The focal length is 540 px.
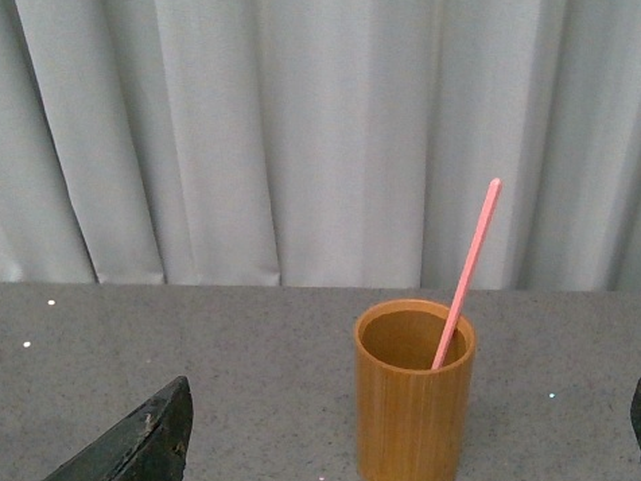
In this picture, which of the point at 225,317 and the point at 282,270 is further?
the point at 282,270

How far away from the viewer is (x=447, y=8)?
1.772ft

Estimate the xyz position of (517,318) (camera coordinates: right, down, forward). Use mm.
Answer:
(220, 87, 581)

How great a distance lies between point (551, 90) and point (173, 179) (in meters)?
0.425

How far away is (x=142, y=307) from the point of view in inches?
24.56

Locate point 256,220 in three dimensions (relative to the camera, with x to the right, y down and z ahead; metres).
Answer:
(-0.072, -0.022, 0.618)

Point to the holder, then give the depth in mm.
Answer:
(414, 399), 335 mm

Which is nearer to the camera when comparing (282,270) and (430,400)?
(430,400)

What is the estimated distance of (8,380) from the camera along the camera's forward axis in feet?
1.731

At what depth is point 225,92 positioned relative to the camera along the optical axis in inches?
21.36

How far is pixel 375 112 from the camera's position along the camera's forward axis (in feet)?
1.771

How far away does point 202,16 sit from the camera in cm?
50.8

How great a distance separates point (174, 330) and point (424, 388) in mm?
339

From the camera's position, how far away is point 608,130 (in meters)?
0.555

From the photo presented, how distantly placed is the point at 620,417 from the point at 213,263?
458 mm

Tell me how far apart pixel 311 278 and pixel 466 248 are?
19.3 cm

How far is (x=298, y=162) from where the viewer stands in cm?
60.6
